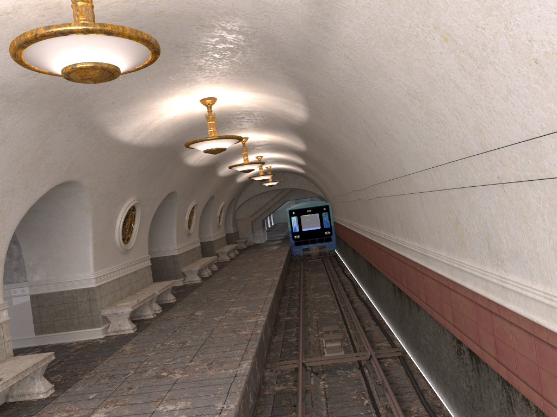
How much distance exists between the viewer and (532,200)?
118 inches

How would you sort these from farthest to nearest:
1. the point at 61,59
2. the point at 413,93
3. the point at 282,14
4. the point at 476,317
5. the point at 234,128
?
the point at 234,128, the point at 476,317, the point at 282,14, the point at 413,93, the point at 61,59

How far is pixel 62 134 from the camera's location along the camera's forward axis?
653cm

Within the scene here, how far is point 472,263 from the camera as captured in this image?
4.48 m

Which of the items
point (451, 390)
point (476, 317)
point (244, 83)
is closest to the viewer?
point (476, 317)

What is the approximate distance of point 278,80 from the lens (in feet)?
21.8

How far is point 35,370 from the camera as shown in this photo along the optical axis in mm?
5841

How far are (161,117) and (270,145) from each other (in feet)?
21.8

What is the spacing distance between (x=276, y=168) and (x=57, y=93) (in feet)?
61.9

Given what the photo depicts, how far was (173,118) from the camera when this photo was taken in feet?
29.1

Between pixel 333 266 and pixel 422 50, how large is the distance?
19.2 metres

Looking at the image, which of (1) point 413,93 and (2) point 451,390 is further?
(2) point 451,390

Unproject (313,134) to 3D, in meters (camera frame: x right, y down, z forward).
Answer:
(0.74, -1.55, 10.12)

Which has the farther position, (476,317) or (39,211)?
(39,211)

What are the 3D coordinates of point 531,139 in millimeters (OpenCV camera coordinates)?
(1414, -384, 2693)

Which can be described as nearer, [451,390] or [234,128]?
[451,390]

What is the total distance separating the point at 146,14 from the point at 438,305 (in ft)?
15.3

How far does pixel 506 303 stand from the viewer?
377 centimetres

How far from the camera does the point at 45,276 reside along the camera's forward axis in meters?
9.17

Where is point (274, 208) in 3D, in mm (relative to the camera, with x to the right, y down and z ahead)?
(-254, 17, 29983)

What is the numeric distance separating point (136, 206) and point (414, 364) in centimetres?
670

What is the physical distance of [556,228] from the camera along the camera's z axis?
280cm

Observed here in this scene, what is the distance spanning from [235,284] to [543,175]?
11.5m
